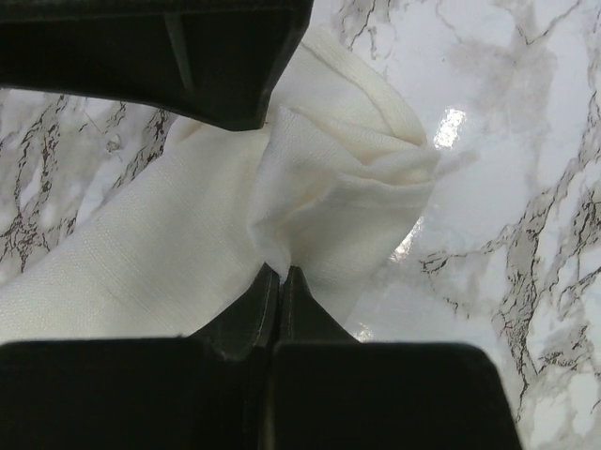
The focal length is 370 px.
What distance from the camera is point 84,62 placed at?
8.2cm

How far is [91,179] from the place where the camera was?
15.9 centimetres

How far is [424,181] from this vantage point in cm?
15.9

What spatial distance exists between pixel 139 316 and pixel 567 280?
188 mm

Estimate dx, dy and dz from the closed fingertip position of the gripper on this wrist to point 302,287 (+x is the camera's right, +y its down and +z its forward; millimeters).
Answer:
(6, 0, -33)

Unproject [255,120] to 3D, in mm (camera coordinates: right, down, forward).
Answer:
(-16, -37, 124)

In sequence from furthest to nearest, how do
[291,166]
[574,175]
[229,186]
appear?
[574,175] → [229,186] → [291,166]

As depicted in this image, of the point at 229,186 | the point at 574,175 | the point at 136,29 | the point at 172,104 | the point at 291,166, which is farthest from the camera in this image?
the point at 574,175

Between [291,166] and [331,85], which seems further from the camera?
[331,85]

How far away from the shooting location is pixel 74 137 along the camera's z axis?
160 mm

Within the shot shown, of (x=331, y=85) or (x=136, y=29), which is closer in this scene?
(x=136, y=29)

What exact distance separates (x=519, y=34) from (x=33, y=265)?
0.24 meters

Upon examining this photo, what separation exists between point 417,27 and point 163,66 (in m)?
0.13

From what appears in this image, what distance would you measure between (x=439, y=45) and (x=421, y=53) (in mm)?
10

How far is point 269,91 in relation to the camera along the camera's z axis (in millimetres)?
111

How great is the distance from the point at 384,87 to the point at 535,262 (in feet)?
0.34

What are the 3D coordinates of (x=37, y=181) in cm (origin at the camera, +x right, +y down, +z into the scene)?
(-11.5, -2.1, 15.7)

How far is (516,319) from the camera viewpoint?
165mm

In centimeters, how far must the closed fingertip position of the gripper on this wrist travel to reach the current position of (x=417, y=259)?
6.0

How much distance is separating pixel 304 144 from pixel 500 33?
0.12 metres

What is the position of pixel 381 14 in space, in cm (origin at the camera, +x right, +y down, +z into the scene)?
(3.7, -10.1, 17.1)

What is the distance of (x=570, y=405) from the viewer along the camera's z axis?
0.540ft

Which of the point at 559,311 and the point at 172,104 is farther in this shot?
the point at 559,311

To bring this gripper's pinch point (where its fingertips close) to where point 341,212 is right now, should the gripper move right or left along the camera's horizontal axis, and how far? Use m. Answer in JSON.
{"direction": "right", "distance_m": 0.021}

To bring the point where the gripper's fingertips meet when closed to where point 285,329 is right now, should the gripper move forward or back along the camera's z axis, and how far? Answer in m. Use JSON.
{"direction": "back", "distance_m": 0.065}

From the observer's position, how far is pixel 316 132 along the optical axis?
13.8 centimetres

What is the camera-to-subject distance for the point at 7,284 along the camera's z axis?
153 millimetres
